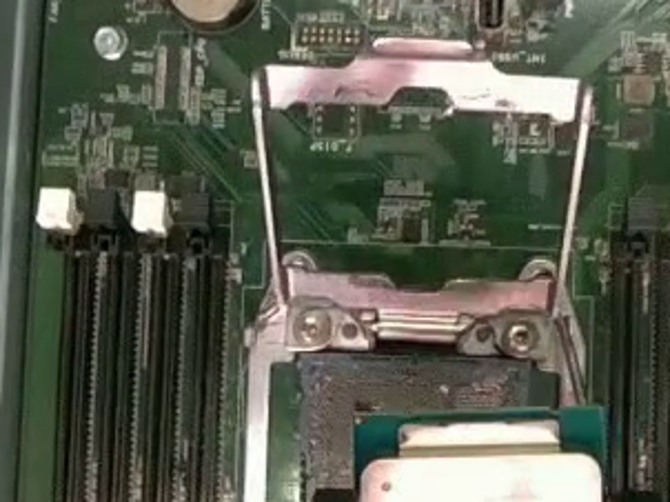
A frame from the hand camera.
Checking: how far is the spot at (x=453, y=96) from my camera right now?

198 mm

For this image, determine the depth of the spot at (x=657, y=320).

192 mm

How far off is the spot at (x=467, y=267) from whoever took this picture?

200 mm

